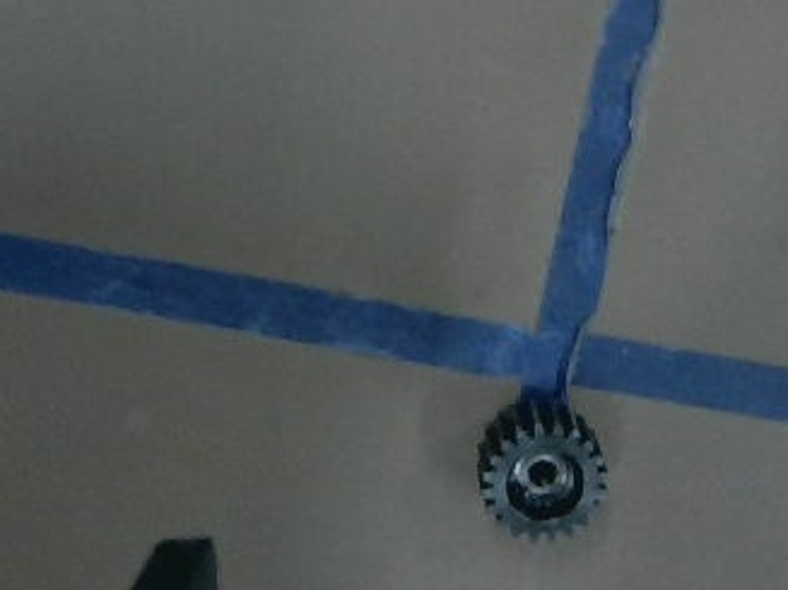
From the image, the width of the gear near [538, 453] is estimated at 2.1 cm.
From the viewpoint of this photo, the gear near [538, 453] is 19.1 cm away.
